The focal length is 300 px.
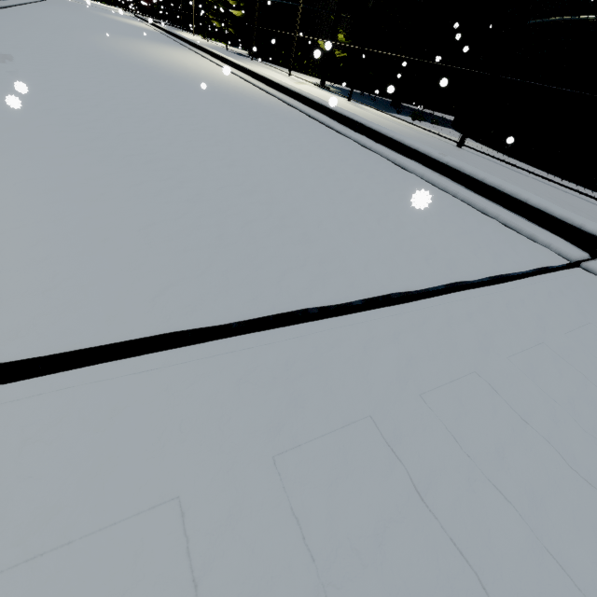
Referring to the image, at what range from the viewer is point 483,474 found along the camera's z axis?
110cm

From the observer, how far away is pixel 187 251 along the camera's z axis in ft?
5.72

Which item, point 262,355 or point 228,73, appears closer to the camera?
point 262,355

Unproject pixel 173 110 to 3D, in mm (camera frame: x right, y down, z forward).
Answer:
(-1806, -2706, 4297)

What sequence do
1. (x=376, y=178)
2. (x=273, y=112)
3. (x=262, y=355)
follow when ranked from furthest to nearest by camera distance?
(x=273, y=112) > (x=376, y=178) > (x=262, y=355)

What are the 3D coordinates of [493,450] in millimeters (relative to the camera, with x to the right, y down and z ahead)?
(775, 601, 1184)

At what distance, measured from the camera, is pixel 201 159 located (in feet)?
9.76

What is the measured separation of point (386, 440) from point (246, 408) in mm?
535

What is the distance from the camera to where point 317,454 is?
1015 millimetres

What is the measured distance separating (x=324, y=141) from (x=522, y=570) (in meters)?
5.38

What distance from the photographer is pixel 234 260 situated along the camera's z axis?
1.78 metres

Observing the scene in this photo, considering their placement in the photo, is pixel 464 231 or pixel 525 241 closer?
pixel 464 231

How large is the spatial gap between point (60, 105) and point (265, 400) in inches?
164

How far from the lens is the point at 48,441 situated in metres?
0.88

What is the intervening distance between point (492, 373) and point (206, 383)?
139 centimetres

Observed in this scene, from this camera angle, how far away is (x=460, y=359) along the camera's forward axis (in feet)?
5.12

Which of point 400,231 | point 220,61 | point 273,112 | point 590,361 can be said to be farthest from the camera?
point 220,61

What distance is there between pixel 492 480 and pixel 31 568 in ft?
4.51

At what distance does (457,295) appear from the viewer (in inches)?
80.5

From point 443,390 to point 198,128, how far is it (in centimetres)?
412

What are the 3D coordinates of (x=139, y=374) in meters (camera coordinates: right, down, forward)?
(-0.58, 0.28, 1.10)

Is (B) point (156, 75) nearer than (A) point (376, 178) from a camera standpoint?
No

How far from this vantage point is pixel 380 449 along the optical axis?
1082 millimetres
